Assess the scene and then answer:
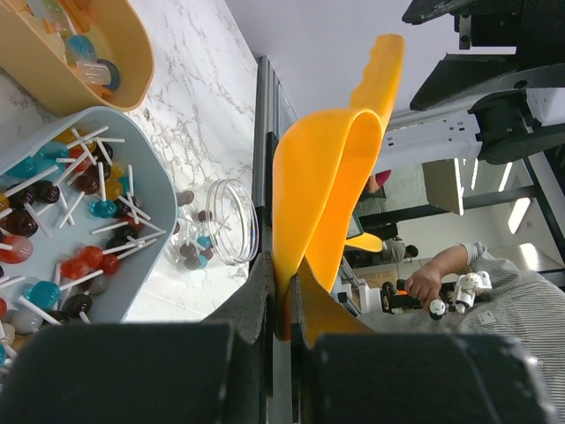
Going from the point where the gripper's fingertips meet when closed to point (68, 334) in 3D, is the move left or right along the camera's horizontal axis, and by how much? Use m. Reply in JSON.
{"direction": "left", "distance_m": 0.020}

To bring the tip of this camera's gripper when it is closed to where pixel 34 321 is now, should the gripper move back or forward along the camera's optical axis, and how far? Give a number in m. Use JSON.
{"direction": "forward", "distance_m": 0.028}

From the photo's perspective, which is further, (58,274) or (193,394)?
(58,274)

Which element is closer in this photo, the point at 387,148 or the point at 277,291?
the point at 277,291

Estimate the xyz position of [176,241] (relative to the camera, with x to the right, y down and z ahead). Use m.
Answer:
(-0.103, 0.026, 0.321)

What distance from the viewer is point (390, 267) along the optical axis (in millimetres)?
4052

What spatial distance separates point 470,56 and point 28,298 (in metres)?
0.351

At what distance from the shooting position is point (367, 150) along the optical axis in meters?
0.190

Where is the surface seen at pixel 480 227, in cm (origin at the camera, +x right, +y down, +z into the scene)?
(226.1, 16.4, 401.9)

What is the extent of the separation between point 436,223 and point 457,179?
10.973 feet

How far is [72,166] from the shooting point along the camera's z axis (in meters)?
0.204

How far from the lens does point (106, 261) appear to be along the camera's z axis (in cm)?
23.2

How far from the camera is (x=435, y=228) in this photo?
4.123m

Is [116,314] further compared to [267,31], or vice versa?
[267,31]

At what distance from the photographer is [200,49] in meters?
0.461

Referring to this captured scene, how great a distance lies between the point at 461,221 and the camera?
4095 mm

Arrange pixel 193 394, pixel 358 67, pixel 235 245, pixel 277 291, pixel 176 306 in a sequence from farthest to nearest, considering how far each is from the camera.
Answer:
pixel 358 67
pixel 235 245
pixel 176 306
pixel 277 291
pixel 193 394

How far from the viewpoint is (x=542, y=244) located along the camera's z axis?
12.174 feet

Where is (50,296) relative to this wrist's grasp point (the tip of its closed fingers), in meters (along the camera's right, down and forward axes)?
(-0.129, 0.027, 0.040)

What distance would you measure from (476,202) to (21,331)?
4.562 m

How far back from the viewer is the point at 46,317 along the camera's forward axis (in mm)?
180

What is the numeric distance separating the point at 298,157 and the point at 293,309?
2.80 inches

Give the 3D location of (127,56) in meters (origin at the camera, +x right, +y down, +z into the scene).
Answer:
(-0.129, -0.126, 0.277)

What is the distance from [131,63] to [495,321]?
0.856 meters

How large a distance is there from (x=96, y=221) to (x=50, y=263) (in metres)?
0.045

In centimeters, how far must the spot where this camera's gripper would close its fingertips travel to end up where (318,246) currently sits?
2.0

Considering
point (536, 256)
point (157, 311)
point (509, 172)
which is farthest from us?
point (509, 172)
